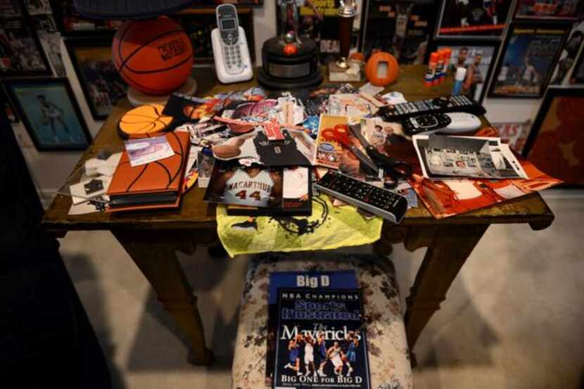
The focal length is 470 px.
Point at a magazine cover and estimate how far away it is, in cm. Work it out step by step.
Position in the image: (298, 283)
Opposite edges: (266, 383), (339, 270)
Size in the image = sqrt((339 - 266)^2 + (383 - 270)^2) = 135 px
Actual size ≈ 31.3 cm
Distance = focal length * actual size / size in the image = 470 * 31.3 / 135 = 109.0 cm
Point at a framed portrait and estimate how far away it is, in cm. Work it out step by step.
Position in the image: (49, 112)
Opposite edges: (17, 79), (83, 149)
Size in the image = sqrt((83 - 17)^2 + (149 - 79)^2) = 96 px
Actual size ≈ 31.6 cm
Distance = focal length * actual size / size in the image = 470 * 31.6 / 96 = 154.7 cm
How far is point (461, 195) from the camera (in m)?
0.88
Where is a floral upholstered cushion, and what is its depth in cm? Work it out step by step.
Position in the image: (374, 306)
Opposite edges: (239, 314), (402, 319)
Size in the image = sqrt((402 - 239)^2 + (319 - 314)^2) = 163 px
Actual size ≈ 36.0 cm
Distance = focal length * actual size / size in the image = 470 * 36.0 / 163 = 103.8 cm
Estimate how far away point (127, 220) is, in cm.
86.0
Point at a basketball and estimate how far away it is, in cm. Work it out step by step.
Position in the image: (153, 55)
Opposite edges: (115, 34), (188, 75)
Size in the image = sqrt((188 - 115)^2 + (75 - 34)^2) = 84 px
Actual size ≈ 19.0 cm
Distance = focal length * actual size / size in the image = 470 * 19.0 / 84 = 106.3 cm
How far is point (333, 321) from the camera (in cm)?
102.1
